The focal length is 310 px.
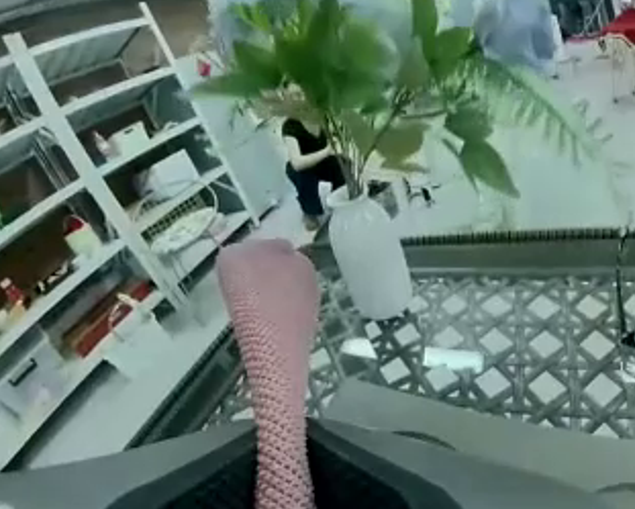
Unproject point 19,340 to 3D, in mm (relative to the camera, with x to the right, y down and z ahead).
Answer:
(-1611, 463, 1204)

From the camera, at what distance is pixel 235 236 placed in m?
2.531

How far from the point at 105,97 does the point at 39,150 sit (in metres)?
0.695

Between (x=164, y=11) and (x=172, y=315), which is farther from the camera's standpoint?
(x=164, y=11)

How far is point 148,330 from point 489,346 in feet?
5.583

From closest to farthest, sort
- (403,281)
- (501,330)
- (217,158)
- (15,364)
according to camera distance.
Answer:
(501,330) → (403,281) → (15,364) → (217,158)

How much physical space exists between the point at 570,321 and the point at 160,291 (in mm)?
2061

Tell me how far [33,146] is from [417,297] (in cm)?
246.2

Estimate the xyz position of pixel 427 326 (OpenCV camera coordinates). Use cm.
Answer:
(10.8, 6.9, 28.9)

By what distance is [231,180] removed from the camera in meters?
2.408

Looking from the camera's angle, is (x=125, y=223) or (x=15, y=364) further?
(x=125, y=223)

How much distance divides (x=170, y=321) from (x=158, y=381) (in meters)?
0.491

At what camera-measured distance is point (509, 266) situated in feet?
0.984

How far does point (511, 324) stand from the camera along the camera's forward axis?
0.250 m

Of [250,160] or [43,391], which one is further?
[250,160]

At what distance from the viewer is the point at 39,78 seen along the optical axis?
1192 millimetres

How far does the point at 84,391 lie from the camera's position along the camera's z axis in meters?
1.500

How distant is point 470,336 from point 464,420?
127mm

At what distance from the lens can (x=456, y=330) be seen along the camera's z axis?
10.70 inches

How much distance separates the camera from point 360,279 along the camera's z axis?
0.946ft

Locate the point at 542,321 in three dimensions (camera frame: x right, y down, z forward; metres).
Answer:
(0.197, 0.057, 0.236)

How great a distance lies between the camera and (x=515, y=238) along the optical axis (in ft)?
1.065

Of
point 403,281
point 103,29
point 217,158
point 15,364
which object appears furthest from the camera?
point 217,158
